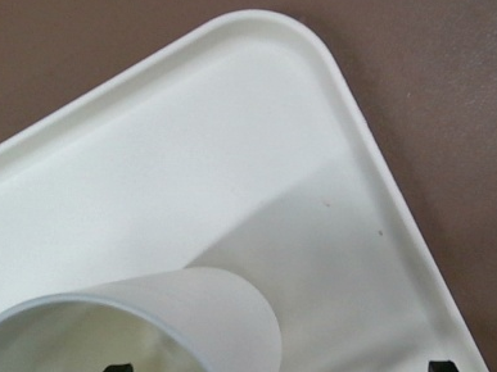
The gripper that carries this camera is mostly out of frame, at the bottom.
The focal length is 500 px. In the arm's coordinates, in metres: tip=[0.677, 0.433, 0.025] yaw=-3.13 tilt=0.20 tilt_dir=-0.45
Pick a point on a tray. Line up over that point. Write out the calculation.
Tray: pixel (226, 154)
Going straight down, the gripper lands at: (281, 369)
Offset right in the image ≈ -0.025 m
Offset up in the image ≈ 0.072 m
Image right, in the arm's axes = (cos(yaw), sin(yaw)) = (cos(-3.13), sin(-3.13)) = (-1.000, -0.012)
Image up, in the arm's axes = (-sin(yaw), cos(yaw)) = (0.012, -1.000)
Move = offset right * image right + offset up * image up = -0.025 * (-1.000, -0.012) + 0.072 * (0.012, -1.000) = (0.026, -0.072) m
New position = tip + move = (0.677, 0.433) + (0.026, -0.072) = (0.703, 0.361) m
Length of the move = sqrt(0.026^2 + (-0.072)^2) = 0.077 m
Lined up to begin with (within 0.02 m)? 0.077 >= 0.02, so no
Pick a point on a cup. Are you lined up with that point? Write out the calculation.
Cup: pixel (195, 329)
Going straight down, the gripper lands at: (281, 369)
Offset right in the image ≈ -0.012 m
Offset up in the image ≈ 0.025 m
Image right, in the arm's axes = (cos(yaw), sin(yaw)) = (cos(-3.13), sin(-3.13)) = (-1.000, -0.012)
Image up, in the arm's axes = (-sin(yaw), cos(yaw)) = (0.012, -1.000)
Move = offset right * image right + offset up * image up = -0.012 * (-1.000, -0.012) + 0.025 * (0.012, -1.000) = (0.012, -0.025) m
New position = tip + move = (0.677, 0.433) + (0.012, -0.025) = (0.689, 0.408) m
Length of the move = sqrt(0.012^2 + (-0.025)^2) = 0.028 m
Lined up (within 0.02 m)? 0.028 >= 0.02, so no
